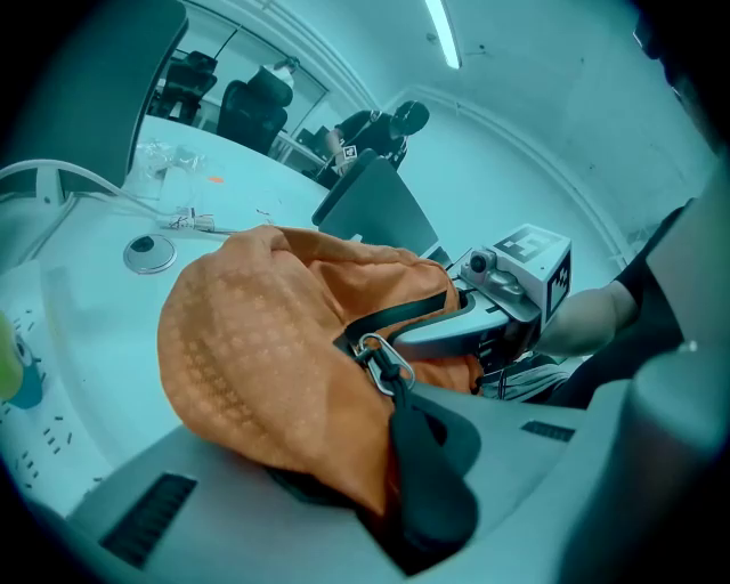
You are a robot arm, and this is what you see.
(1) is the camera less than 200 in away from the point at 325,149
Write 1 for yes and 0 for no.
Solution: 1
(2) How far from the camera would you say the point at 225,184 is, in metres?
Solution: 0.271
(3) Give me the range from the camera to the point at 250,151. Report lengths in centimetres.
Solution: 51.6
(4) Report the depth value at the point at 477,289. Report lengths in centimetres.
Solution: 15.8
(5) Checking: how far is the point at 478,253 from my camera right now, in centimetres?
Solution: 16.0
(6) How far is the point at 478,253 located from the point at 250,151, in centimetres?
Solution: 88.0
